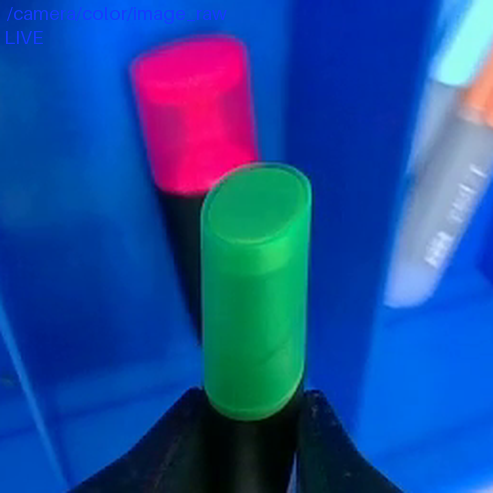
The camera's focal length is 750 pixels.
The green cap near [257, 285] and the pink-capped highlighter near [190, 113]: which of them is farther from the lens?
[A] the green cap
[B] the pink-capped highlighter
B
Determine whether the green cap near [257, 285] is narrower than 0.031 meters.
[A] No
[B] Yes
B
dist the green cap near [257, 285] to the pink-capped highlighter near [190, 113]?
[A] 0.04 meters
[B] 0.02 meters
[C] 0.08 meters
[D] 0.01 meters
C
